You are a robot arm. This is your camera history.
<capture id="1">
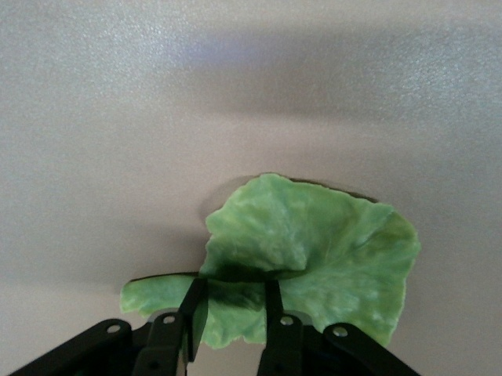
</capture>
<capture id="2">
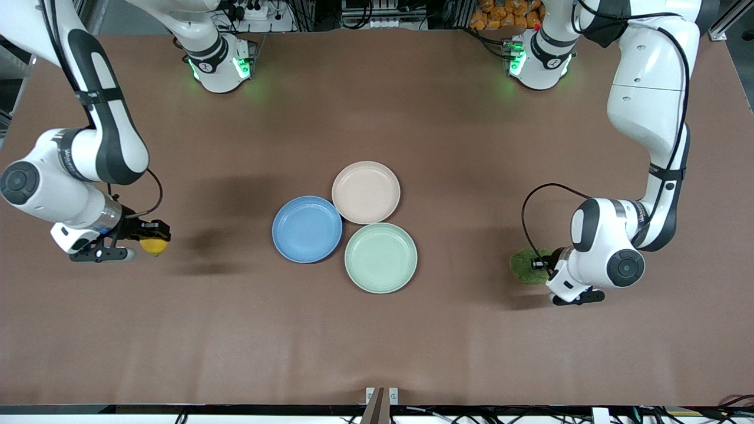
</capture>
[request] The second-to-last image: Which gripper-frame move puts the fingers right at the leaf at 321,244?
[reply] Right: 4.3cm; up: 3.9cm; back: 1.6cm.
